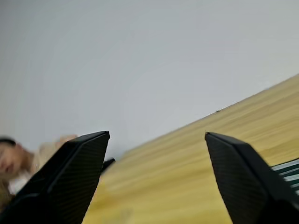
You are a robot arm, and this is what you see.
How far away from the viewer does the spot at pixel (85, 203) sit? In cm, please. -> 7.1 centimeters
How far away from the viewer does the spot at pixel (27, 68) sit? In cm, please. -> 100.1 centimeters
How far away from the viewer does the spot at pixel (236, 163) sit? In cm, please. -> 6.3 centimeters
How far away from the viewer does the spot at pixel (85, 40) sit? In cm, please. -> 85.5 centimeters
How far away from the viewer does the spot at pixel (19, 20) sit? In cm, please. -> 93.5 centimeters
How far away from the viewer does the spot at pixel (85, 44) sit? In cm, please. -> 86.0 centimeters
